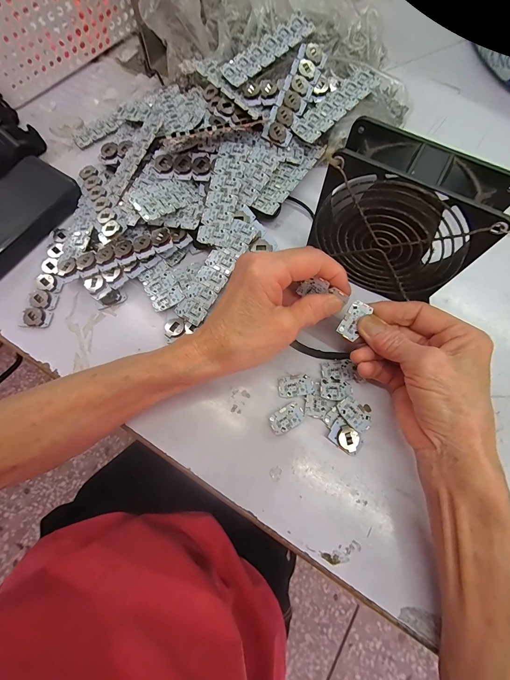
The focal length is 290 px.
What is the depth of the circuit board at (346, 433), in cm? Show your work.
Opposite edges: (331, 425), (359, 448)
Real size ≈ 2.9 cm
Size in the image = √((359 − 331)² + (448 − 425)²) = 36 px
Distance = focal length × real size / size in the image = 290 × 2.9 / 36 = 23.4 cm
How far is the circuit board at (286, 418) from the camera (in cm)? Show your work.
Opposite edges: (271, 428), (303, 408)
Real size ≈ 3.2 cm
Size in the image = √((303 − 271)² + (428 − 408)²) = 38 px
Distance = focal length × real size / size in the image = 290 × 3.2 / 38 = 24.4 cm
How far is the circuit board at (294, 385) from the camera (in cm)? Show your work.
Opposite edges: (277, 388), (314, 383)
Real size ≈ 3.2 cm
Size in the image = √((314 − 277)² + (388 − 383)²) = 37 px
Distance = focal length × real size / size in the image = 290 × 3.2 / 37 = 25.1 cm
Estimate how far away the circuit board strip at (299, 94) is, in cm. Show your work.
Opposite edges: (322, 48), (269, 140)
Real size ≈ 10.9 cm
Size in the image = √((322 − 269)² + (140 − 48)²) = 106 px
Distance = focal length × real size / size in the image = 290 × 10.9 / 106 = 29.8 cm
